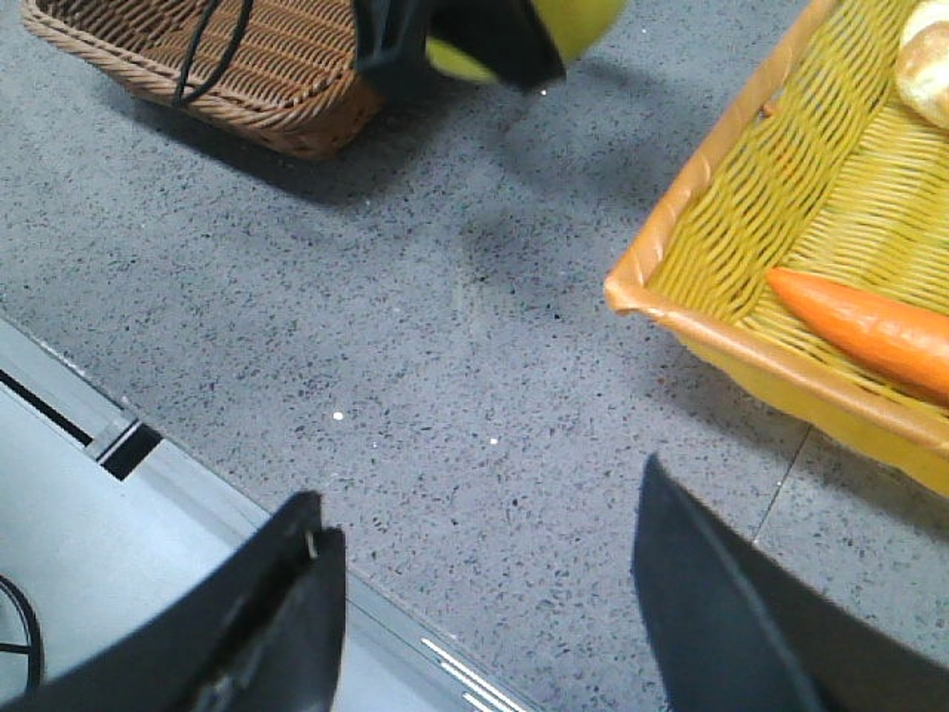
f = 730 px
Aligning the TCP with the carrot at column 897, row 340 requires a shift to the right.
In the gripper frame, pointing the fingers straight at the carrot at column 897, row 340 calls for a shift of 15.8 cm right and 2.8 cm down.
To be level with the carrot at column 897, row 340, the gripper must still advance 16.4 cm.
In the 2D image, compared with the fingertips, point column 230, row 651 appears lower.
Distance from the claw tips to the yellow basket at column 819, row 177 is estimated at 31.2 cm.
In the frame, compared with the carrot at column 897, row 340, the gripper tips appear lower.
